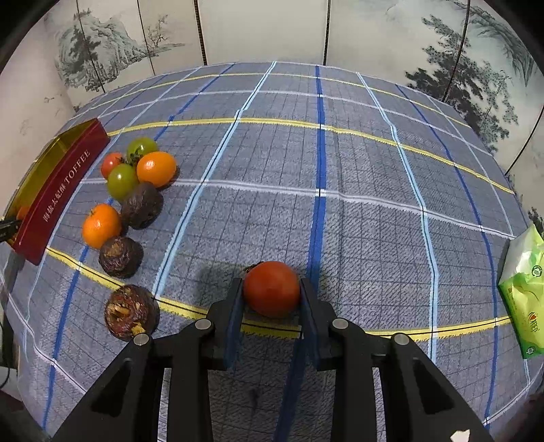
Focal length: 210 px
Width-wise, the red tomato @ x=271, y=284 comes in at 3.0 cm.
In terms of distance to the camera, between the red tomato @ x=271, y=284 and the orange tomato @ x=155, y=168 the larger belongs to the orange tomato.
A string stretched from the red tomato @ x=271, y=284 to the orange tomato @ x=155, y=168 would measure 14.1 cm.
